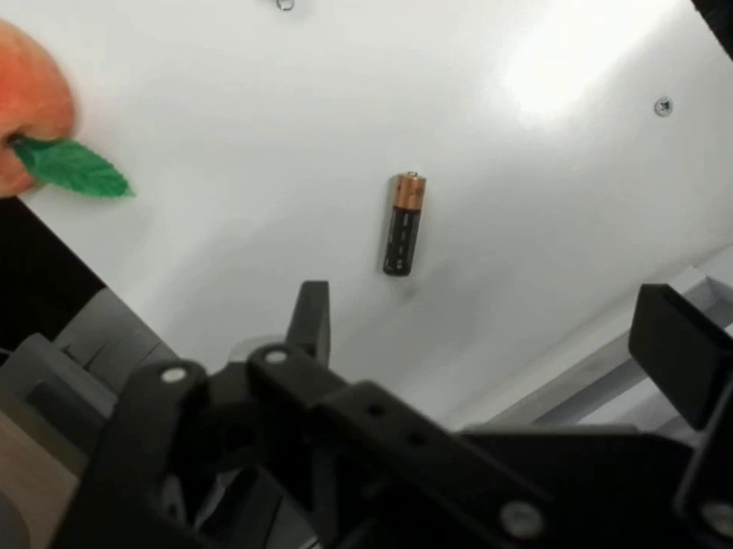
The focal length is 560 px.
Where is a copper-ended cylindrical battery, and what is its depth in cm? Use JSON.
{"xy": [409, 181], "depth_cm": 25.6}
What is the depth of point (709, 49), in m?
0.243
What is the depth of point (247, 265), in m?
0.281
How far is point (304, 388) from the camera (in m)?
0.103
